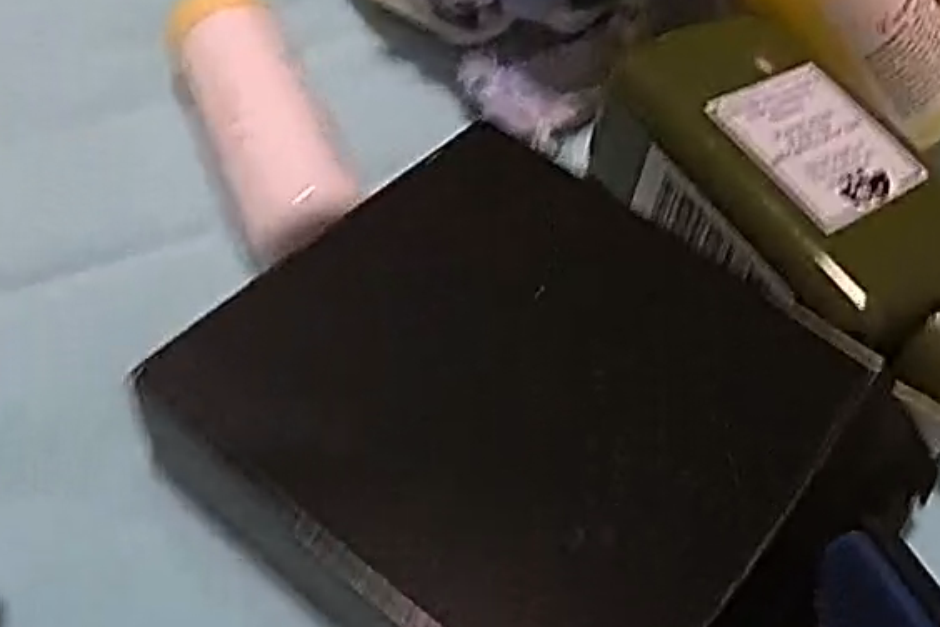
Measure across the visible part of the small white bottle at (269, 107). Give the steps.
Actual span ≈ 1.8 cm
Opposite edges: (207, 138), (308, 88)
Apparent span = √((308 − 207)² + (138 − 88)²) = 113 px
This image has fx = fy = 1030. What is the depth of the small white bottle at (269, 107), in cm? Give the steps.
Depth = focal length × actual span / apparent span = 1030 × 1.8 / 113 = 16.4 cm
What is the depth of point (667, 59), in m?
0.16
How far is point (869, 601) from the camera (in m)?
0.10
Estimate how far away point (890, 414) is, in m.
0.12
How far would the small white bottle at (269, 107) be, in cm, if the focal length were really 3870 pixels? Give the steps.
Depth = focal length × actual span / apparent span = 3870 × 1.8 / 113 = 61.6 cm
